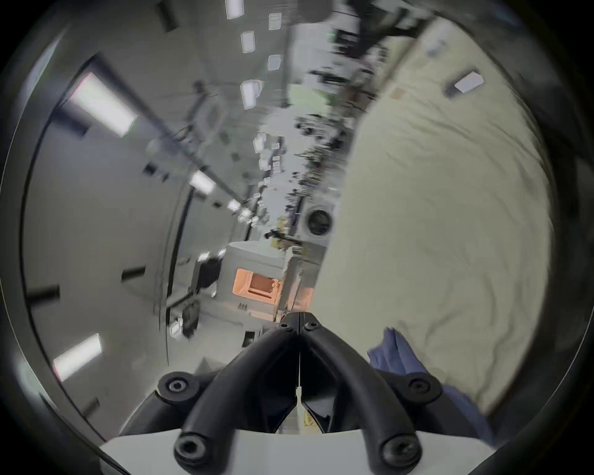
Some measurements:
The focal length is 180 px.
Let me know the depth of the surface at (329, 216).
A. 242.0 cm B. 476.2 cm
A.
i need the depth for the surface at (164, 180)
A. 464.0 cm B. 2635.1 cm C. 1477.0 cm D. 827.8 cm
A.
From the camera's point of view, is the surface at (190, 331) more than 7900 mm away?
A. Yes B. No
B.
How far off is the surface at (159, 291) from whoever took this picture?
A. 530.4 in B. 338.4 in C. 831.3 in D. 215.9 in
D.
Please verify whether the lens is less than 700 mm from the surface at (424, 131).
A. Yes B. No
A.
